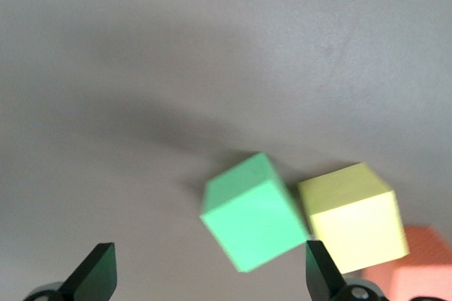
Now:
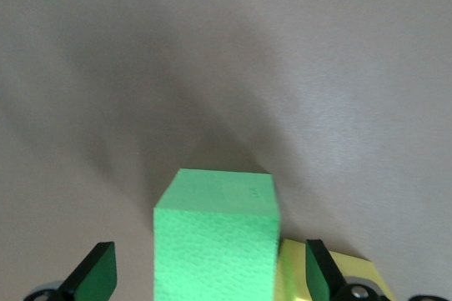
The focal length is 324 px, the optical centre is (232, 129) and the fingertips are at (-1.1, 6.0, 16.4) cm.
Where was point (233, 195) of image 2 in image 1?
[244, 181]
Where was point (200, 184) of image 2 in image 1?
[223, 186]
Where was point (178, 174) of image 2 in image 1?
[208, 187]
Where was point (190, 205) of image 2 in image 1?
[221, 202]
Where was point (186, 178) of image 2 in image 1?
[213, 186]
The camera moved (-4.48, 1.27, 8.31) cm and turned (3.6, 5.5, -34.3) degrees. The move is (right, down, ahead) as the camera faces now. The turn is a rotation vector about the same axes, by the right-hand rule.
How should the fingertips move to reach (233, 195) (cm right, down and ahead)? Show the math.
In image 1: (244, 181)
Lens distortion: small
Without the rotation = (244, 181) rotated by (-3.6, -5.5, 34.3) degrees = (177, 190)
Disparity in x = 177 - 233 = -56 px
Pixels from centre = 177 - 232 = -55 px
Depth = (focal length × move right - pixels from centre × move ahead) / disparity = (324 × (-4.48) - (-55) × 8.31) / (-56) = (-1451.52 - (-457.05)) / (-56) = -994.47 / (-56) = 17.8 cm
Right of the camera = (x - centre x) × depth / focal length = (233 - 232) × 17.8 / 324 = 0.1 cm
Down from the camera = (y - centre y) × depth / focal length = (195 - 129) × 17.8 / 324 = 3.6 cm
Offset = (right, down, depth) - fingertips = (0.1, 3.6, 17.8) - (-1.1, 6.0, 16.4) = (1.2, -2.4, 1.4) cm
Between the fingers? no
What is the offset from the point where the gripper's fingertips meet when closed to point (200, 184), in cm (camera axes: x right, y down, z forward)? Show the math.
In image 1: (223, 186)
Lens distortion: small
Without the rotation = (223, 186) rotated by (-3.6, -5.5, 34.3) degrees = (156, 182)
Disparity in x = 156 - 200 = -44 px
Pixels from centre = 156 - 232 = -76 px
Depth = (focal length × move right - pixels from centre × move ahead) / disparity = (324 × (-4.48) - (-76) × 8.31) / (-44) = (-1451.52 - (-631.56)) / (-44) = -819.96 / (-44) = 18.6 cm
Right of the camera = (x - centre x) × depth / focal length = (200 - 232) × 18.6 / 324 = -1.8 cm
Down from the camera = (y - centre y) × depth / focal length = (184 - 129) × 18.6 / 324 = 3.2 cm
Offset = (right, down, depth) - fingertips = (-1.8, 3.2, 18.6) - (-1.1, 6.0, 16.4) = (-0.7, -2.8, 2.2) cm
Between the fingers? no
